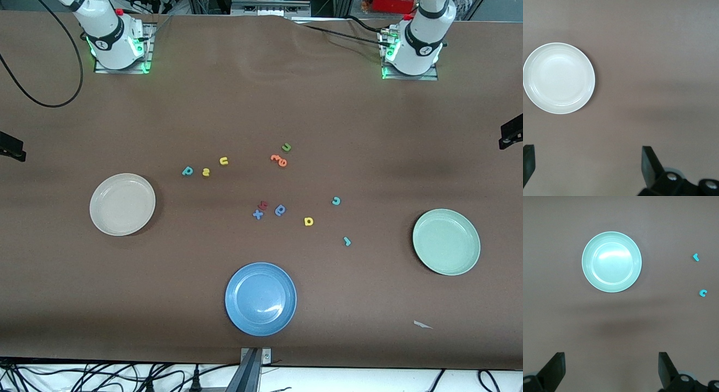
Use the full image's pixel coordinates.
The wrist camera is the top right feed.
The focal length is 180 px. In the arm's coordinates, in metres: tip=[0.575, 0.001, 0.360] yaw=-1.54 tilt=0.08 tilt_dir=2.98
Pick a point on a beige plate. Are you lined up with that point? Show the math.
Beige plate: at (559, 78)
Spot straight below the gripper: (598, 80)
Gap right in the picture ≈ -0.112 m
Gap up in the picture ≈ 0.007 m
Picture right, in the arm's axes = (cos(yaw), sin(yaw)) = (cos(-1.54), sin(-1.54)) = (0.031, -1.000)
Picture up, in the arm's axes = (-sin(yaw), cos(yaw)) = (1.000, 0.031)
Move = gap right × picture right + gap up × picture up = -0.112 × (0.031, -1.000) + 0.007 × (1.000, 0.031) = (0.004, 0.112) m
New position = tip + move = (0.575, 0.001) + (0.004, 0.112) = (0.579, 0.113) m
Length of the move = √(0.004² + 0.112²) = 0.112 m
Lined up (within 0.02 m)? 0.112 ≥ 0.02, so no
